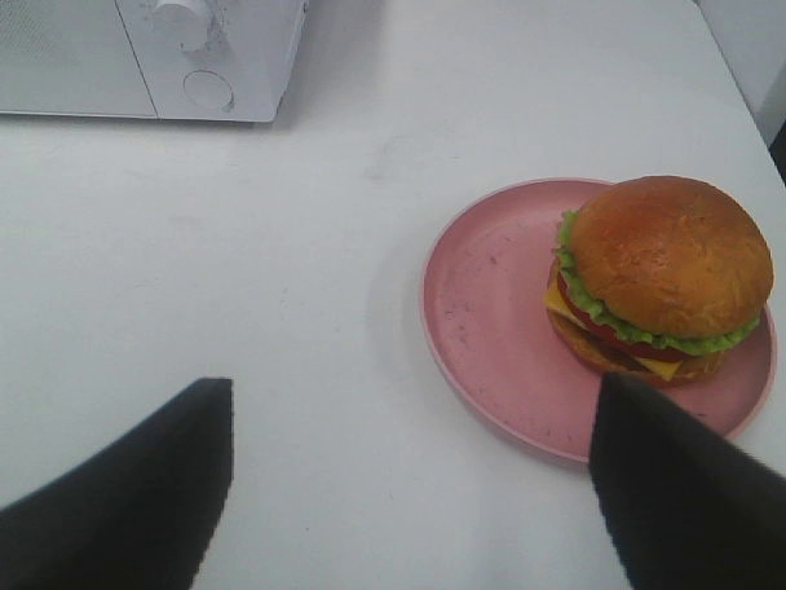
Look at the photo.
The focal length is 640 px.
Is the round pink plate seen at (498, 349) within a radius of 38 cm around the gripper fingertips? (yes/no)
yes

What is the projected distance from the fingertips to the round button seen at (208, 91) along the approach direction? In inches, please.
roughly 15.9 in

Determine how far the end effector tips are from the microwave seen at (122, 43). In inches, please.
roughly 17.2 in

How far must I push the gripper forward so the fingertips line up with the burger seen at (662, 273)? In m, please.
roughly 0.197 m

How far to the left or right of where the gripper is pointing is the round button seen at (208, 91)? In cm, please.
left: 14.6 cm

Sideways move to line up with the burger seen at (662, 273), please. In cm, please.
right: 12.9 cm

